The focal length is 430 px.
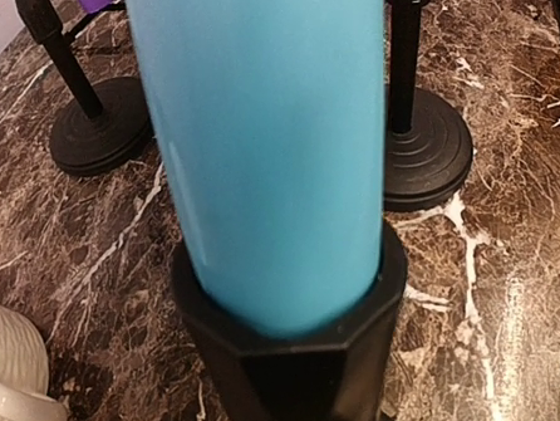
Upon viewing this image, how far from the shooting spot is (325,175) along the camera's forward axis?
5.4 cm

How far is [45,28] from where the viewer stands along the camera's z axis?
0.852 feet

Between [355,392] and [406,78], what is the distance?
0.218 metres

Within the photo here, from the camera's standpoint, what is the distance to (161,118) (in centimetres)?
5.5

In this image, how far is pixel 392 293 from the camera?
0.066 meters

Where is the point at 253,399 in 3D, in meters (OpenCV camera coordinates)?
(-0.005, 0.030, 0.065)

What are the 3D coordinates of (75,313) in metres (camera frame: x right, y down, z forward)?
(-0.143, 0.070, 0.272)

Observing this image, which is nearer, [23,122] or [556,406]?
[556,406]

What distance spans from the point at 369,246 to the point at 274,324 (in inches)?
0.73

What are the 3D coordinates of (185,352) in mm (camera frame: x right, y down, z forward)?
(-58, 85, 248)

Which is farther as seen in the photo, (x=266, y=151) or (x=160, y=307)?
(x=160, y=307)

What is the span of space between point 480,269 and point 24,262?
0.334m

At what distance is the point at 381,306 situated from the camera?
0.212 ft

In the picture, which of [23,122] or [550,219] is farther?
[23,122]

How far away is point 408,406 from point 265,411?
0.592 feet

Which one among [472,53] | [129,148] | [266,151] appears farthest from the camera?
[472,53]

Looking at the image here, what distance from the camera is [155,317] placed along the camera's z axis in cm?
26.3

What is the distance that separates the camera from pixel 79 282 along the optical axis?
28.4 cm

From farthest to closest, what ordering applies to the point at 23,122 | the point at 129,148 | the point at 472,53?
the point at 23,122 → the point at 472,53 → the point at 129,148

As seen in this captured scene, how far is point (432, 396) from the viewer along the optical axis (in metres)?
0.213

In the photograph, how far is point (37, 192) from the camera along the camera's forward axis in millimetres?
338

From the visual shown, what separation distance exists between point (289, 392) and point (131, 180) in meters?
0.294
